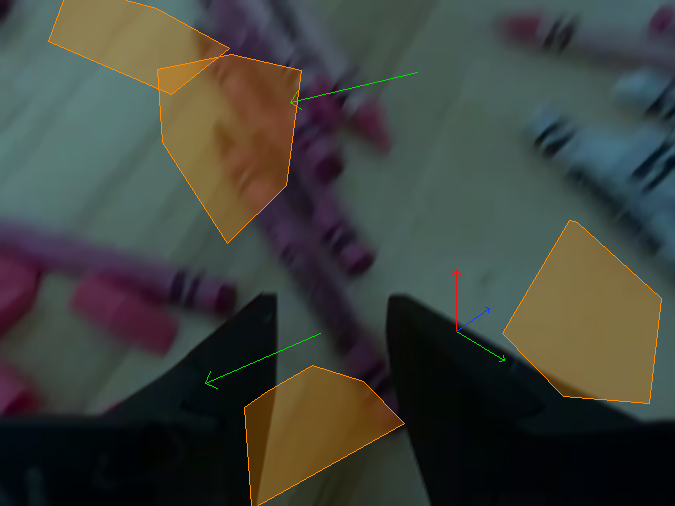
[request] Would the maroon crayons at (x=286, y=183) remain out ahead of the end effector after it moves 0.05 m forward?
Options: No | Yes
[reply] No
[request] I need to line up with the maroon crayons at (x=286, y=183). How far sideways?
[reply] left 0.011 m
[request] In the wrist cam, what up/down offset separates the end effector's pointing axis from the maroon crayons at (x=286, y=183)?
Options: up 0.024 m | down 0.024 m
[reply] up 0.024 m
